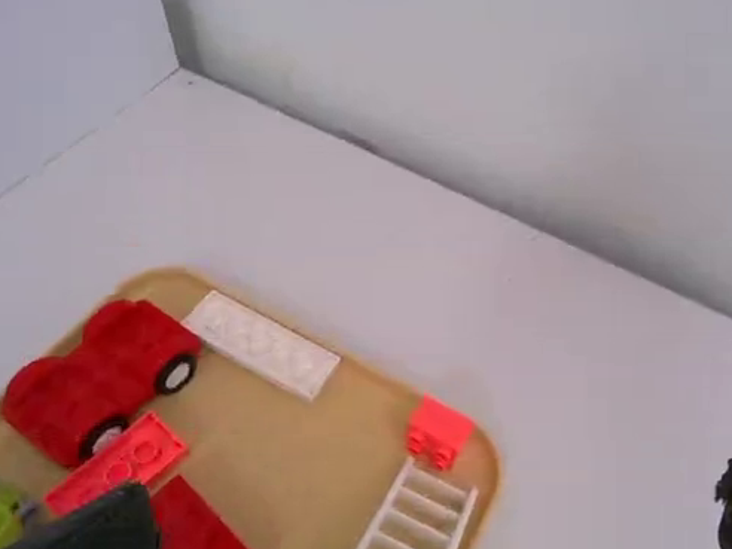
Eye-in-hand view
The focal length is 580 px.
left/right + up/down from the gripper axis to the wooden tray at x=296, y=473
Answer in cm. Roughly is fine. Left by 8 cm; down by 16 cm
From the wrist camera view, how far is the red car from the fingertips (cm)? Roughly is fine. 28 cm
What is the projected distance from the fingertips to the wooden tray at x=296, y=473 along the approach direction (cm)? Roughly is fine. 18 cm
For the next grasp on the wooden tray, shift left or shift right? Left
